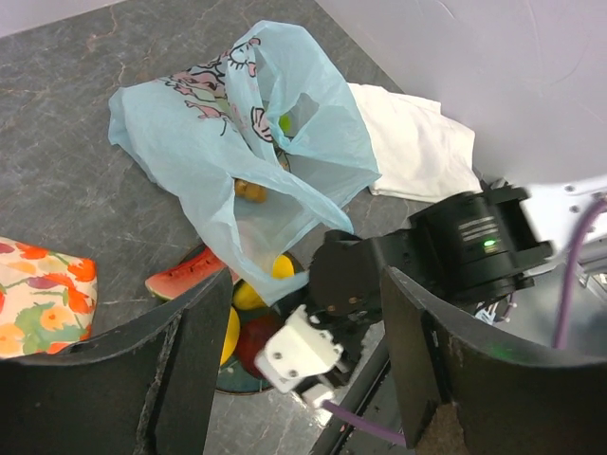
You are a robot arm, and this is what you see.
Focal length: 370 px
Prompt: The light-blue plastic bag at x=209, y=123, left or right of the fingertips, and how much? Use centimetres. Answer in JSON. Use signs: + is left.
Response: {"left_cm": 10.5}

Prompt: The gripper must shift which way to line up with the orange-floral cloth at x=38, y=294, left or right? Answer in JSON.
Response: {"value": "left"}

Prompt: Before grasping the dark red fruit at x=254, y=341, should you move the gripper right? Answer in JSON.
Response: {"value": false}

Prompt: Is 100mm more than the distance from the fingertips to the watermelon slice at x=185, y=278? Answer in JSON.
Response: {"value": false}

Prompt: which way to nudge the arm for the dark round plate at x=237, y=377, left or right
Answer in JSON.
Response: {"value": "left"}

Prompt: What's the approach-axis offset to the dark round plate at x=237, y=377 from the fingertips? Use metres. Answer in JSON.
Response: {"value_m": 0.071}

